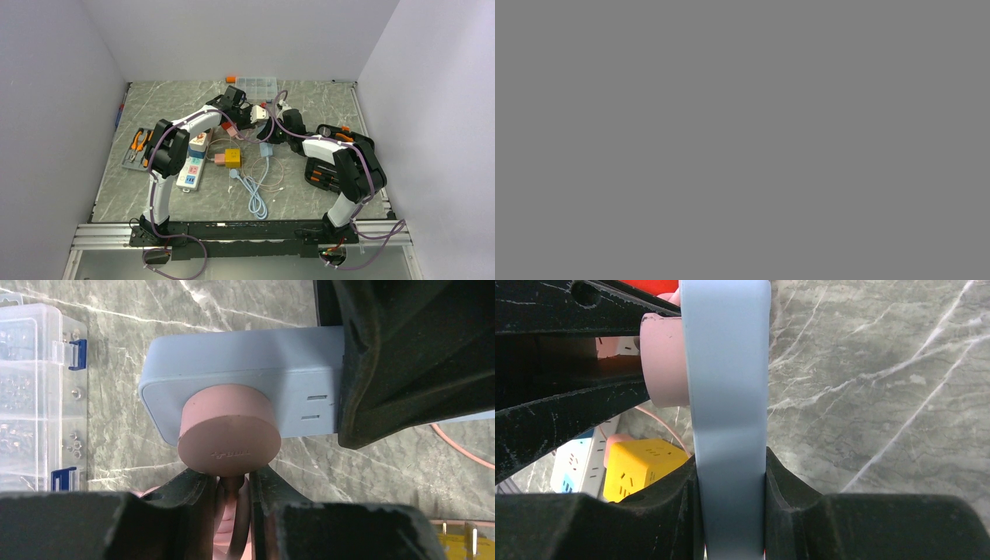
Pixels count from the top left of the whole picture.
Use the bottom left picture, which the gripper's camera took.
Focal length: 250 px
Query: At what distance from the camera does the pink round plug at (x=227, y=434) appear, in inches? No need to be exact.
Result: Approx. 3 inches.
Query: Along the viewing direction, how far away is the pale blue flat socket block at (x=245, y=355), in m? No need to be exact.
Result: Approx. 0.09 meters.
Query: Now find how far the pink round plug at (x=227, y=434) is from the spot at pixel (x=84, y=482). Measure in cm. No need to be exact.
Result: Approx. 24 centimeters.
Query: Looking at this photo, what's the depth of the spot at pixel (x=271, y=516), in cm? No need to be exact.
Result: Approx. 4 centimeters.
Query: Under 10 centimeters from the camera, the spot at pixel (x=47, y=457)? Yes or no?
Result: No.
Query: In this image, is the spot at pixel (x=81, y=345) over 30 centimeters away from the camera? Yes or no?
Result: No.
